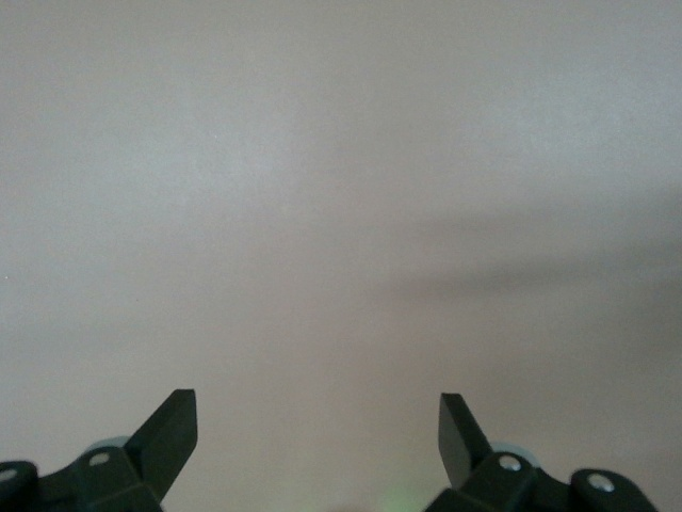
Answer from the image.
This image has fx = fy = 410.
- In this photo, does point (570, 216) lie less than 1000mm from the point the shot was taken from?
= yep
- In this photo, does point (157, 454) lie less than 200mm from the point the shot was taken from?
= yep
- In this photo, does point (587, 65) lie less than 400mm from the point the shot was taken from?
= nope
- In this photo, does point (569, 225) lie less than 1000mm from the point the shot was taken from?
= yep
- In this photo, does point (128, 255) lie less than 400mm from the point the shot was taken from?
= nope
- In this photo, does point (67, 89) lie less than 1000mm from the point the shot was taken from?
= yep
